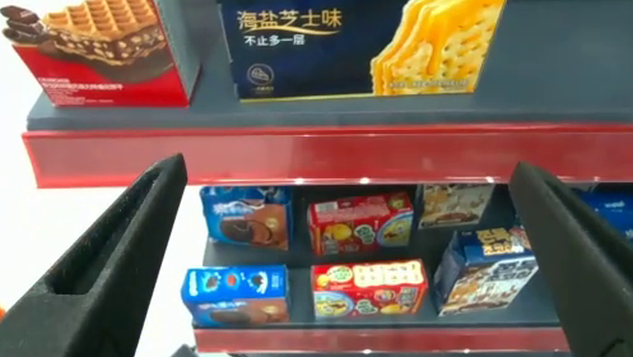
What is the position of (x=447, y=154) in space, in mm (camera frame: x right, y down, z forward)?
(85, -15, 271)

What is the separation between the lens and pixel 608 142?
26.5cm

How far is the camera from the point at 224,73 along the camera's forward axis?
292 mm

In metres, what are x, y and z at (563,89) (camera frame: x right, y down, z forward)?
(0.161, -0.057, 0.274)

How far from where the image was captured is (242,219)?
603mm

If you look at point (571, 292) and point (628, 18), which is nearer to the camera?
point (571, 292)

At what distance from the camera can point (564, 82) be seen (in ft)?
0.913

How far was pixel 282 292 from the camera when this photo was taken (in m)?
0.512

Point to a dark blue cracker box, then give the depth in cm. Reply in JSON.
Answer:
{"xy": [361, 26], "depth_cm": 23.6}

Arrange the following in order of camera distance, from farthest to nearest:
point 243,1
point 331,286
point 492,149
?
point 331,286
point 492,149
point 243,1

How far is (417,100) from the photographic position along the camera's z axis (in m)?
0.269

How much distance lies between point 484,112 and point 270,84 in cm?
13.4

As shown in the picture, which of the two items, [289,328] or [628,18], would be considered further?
[289,328]

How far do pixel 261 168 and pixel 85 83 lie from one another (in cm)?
12.0

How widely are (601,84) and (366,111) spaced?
0.159m

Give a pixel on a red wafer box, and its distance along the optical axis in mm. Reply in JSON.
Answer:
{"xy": [85, 26], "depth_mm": 231}

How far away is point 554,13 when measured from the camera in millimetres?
333

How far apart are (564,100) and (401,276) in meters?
0.309

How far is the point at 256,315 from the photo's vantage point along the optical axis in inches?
21.26
